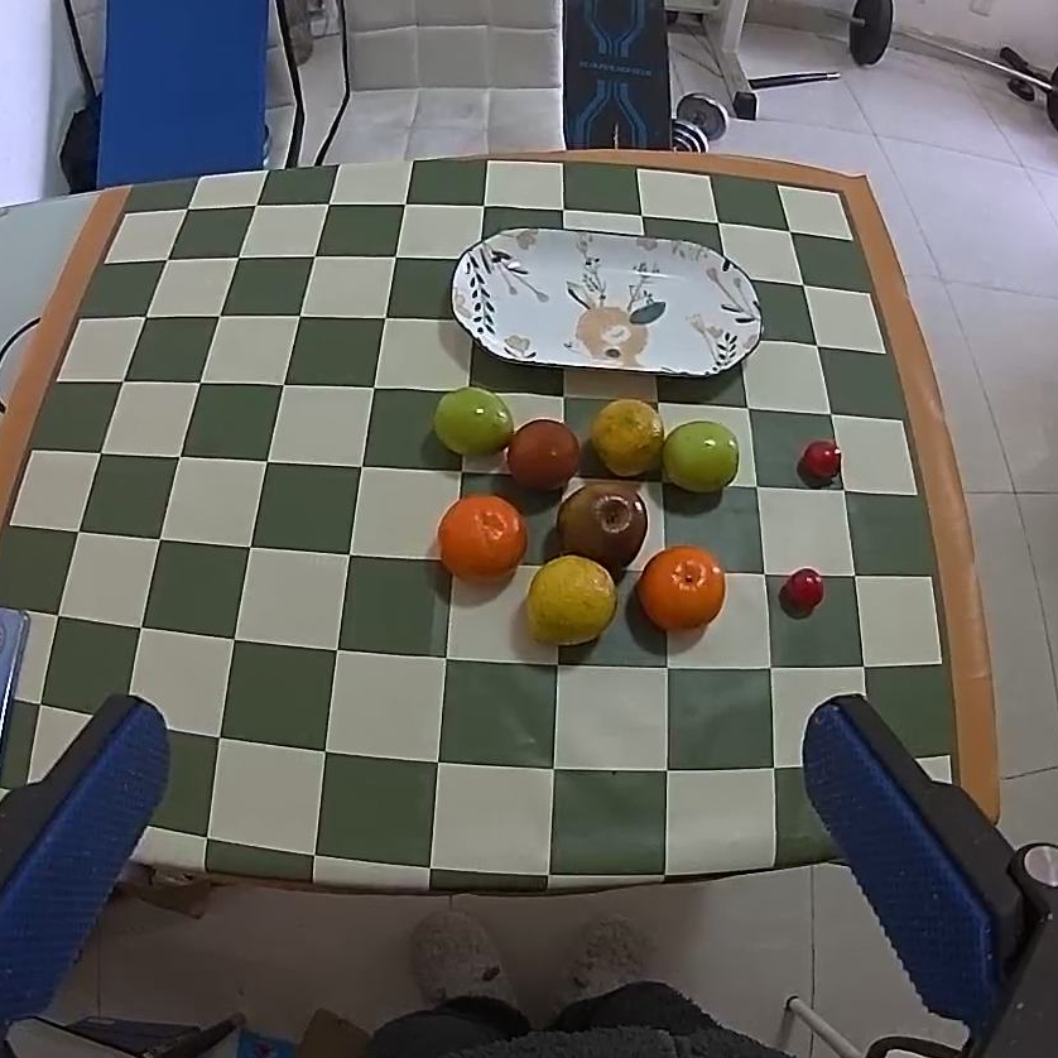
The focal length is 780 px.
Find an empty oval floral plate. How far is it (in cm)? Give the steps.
Pixel: (607, 302)
Edges: (450, 287), (762, 314)
Apparent span = √((762 - 450)² + (314 - 287)²) = 313 px
Physical span ≈ 28.1 cm
Distance = focal length × physical span / apparent span = 780 × 28.1 / 313 = 70.0 cm
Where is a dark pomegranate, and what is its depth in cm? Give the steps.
Pixel: (601, 523)
Edges: (563, 502), (644, 539)
Apparent span = √((644 - 563)² + (539 - 502)²) = 89 px
Physical span ≈ 6.3 cm
Distance = focal length × physical span / apparent span = 780 × 6.3 / 89 = 55.2 cm
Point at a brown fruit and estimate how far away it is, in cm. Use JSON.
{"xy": [544, 453], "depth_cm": 56.0}
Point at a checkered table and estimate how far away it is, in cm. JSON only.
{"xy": [289, 754], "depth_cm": 51.0}
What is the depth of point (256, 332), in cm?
67.7
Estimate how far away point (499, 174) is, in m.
0.769
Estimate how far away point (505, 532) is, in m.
0.543
